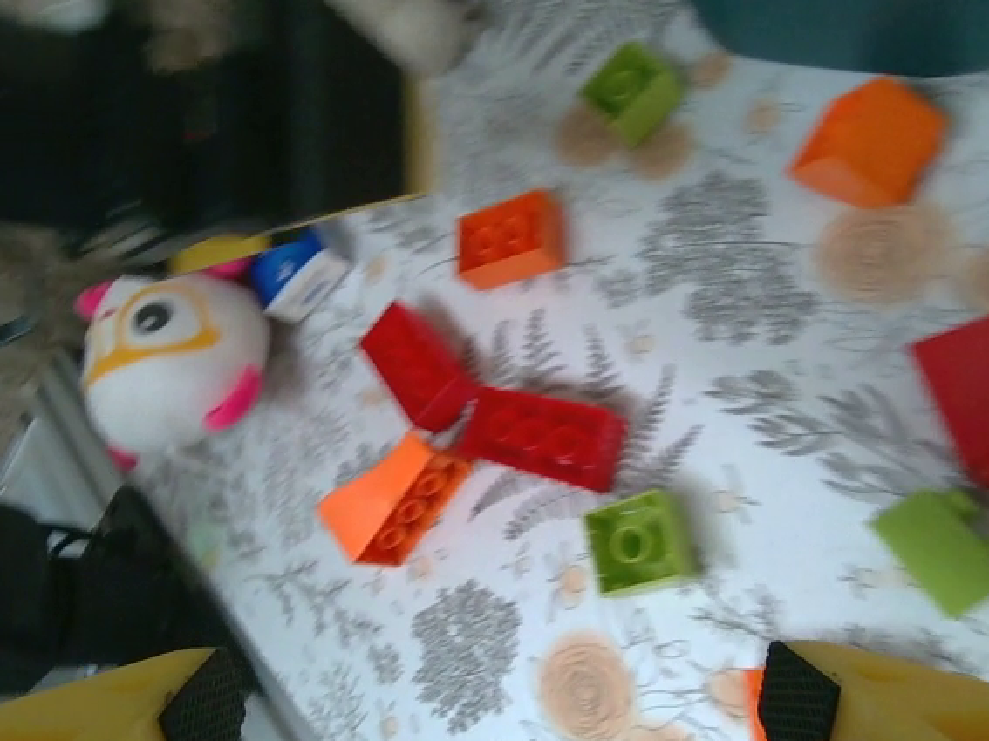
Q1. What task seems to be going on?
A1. picking up toy bricks

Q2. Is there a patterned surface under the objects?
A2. yes, it has plant prints

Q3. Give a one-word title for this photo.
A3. Playtime

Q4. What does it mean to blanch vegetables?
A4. boil briefly, then cool quickly

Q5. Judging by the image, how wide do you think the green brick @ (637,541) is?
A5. around 37 millimeters

